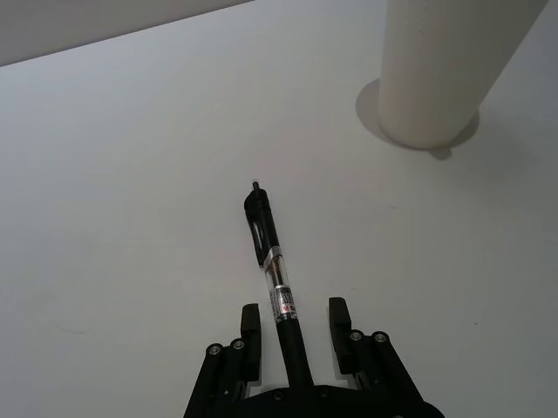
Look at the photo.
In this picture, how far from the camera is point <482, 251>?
7.9 inches

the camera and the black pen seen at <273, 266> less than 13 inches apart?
yes

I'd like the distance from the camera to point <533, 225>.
8.3 inches

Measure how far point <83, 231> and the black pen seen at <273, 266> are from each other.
4.4 inches

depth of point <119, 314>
6.8 inches

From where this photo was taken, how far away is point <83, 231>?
7.8 inches

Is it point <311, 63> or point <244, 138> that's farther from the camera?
point <311, 63>

